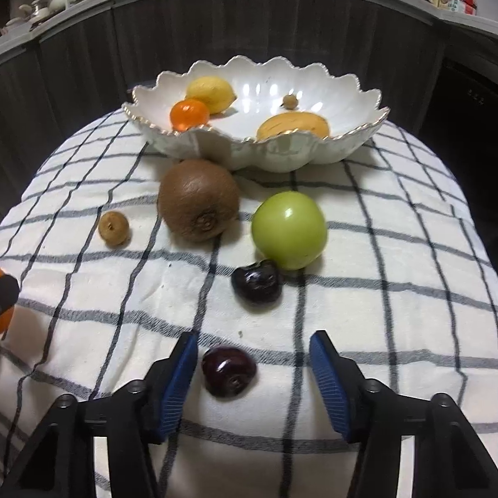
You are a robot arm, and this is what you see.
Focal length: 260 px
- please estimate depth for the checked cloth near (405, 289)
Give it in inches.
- Somewhere near 6.4 inches.
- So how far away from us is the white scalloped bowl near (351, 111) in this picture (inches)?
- Roughly 10.0 inches from the viewpoint.
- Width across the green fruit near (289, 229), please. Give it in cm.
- Just about 4.4 centimetres.
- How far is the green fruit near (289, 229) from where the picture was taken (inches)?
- 5.6 inches.
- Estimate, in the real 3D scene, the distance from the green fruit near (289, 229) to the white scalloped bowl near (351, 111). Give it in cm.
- Looks like 22.8 centimetres.
